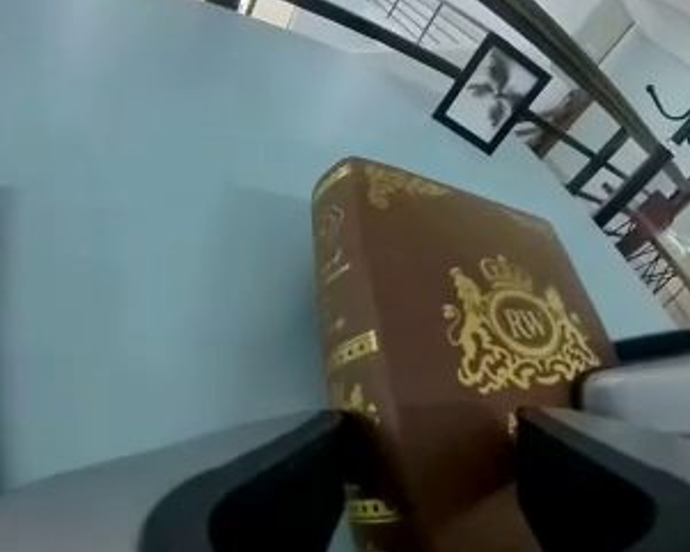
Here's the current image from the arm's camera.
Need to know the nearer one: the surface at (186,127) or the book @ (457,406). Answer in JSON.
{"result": "book @ (457,406)"}

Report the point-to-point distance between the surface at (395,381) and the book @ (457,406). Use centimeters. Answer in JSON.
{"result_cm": 2.4}

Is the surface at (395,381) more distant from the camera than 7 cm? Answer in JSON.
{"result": true}

